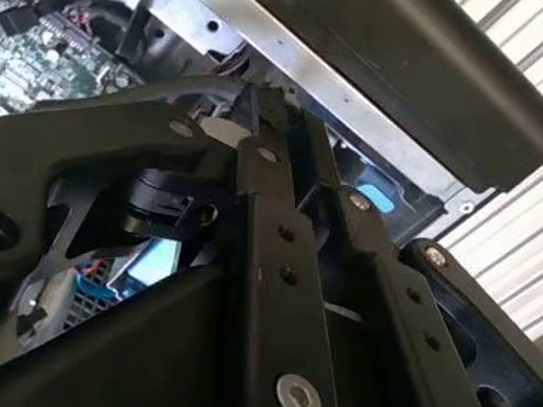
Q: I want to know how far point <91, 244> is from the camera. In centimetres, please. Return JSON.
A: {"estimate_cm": 10.7}
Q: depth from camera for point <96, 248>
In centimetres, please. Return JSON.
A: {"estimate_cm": 10.8}
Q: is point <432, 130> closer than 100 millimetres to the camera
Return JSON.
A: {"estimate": false}
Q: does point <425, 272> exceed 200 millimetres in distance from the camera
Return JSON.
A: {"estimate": false}
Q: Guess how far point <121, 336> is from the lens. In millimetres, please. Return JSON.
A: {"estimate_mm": 70}
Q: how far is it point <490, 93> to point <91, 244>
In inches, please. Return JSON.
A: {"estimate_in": 5.2}
